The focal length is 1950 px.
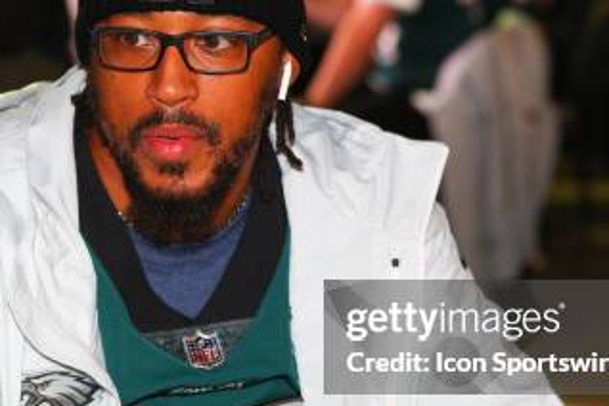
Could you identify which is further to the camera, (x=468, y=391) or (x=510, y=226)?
(x=510, y=226)

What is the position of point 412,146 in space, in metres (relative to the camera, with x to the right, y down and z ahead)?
(0.16, -0.08, 2.85)

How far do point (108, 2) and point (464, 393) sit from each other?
2.43ft

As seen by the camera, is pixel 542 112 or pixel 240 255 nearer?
pixel 240 255

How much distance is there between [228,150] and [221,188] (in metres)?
0.06

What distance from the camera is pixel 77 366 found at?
250 centimetres

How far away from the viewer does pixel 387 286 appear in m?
2.78

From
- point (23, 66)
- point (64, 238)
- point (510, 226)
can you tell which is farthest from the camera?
point (510, 226)

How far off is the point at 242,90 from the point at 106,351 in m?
0.42

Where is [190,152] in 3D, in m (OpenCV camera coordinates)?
(-0.16, -0.07, 2.70)

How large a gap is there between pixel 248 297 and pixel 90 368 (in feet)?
1.04

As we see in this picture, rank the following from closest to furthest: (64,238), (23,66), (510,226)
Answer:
(64,238), (23,66), (510,226)

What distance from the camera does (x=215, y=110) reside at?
8.90 feet

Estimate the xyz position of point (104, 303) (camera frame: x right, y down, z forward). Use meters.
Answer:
(-0.27, 0.14, 2.65)

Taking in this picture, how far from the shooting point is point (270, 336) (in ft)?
8.93

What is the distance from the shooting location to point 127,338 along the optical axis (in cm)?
265

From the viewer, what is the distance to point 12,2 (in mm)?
5047

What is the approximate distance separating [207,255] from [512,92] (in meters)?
4.85

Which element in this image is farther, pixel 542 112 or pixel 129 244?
pixel 542 112

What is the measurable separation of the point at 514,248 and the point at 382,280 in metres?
4.99

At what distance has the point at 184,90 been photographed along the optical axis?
8.78 ft

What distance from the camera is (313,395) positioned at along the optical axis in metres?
2.71

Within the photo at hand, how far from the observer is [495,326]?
278cm
